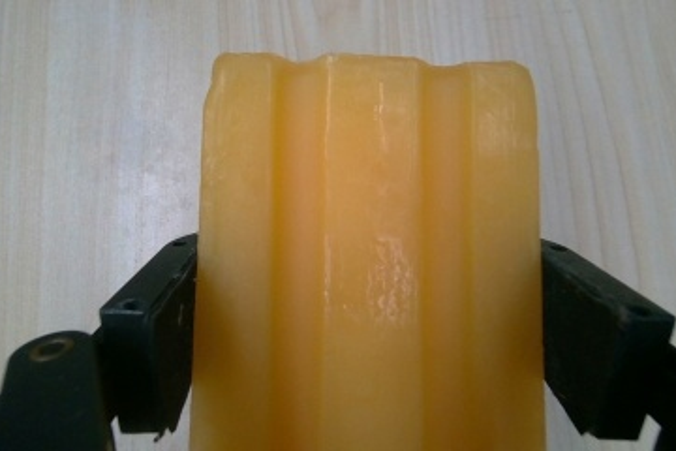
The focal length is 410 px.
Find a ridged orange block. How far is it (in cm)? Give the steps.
Pixel: (368, 322)
Endpoints: (199, 252), (539, 252)
Size in the image = 539 - 199 = 340 px
True size ~ 6.7 cm
Depth = focal length * true size / size in the image = 410 * 6.7 / 340 = 8.1 cm
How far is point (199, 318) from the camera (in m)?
0.079
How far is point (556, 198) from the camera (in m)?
0.188
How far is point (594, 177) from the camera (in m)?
0.190
